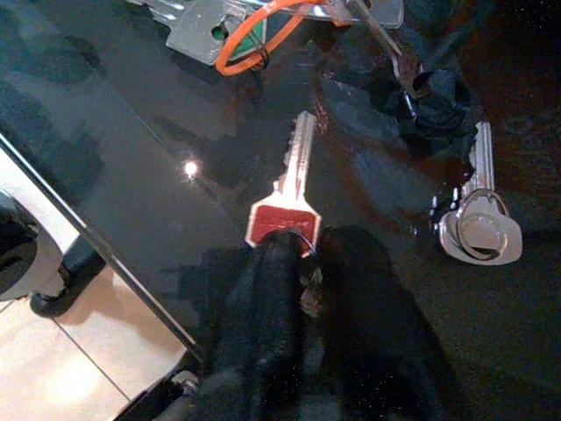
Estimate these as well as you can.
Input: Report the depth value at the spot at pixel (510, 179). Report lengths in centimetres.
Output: 12.9 cm.
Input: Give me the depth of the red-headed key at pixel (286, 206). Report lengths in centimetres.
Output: 10.6 cm.
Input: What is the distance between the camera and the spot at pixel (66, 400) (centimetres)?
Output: 64.0 cm.
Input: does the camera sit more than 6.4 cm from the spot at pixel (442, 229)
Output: Yep.
